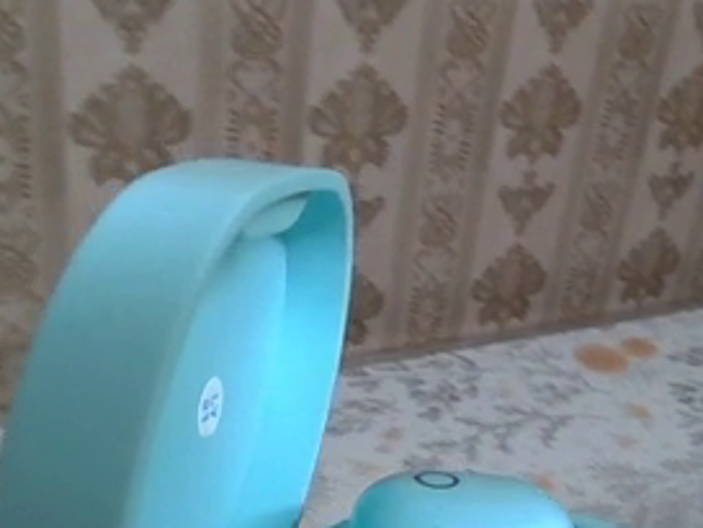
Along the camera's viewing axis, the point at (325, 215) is 3.6 in out.
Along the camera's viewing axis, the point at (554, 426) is 25.4 in out.
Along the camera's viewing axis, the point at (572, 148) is 28.9 in out.
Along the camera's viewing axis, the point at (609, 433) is 25.2 in out.
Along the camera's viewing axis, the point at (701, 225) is 32.7 in out.
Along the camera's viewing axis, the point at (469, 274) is 29.4 in out.
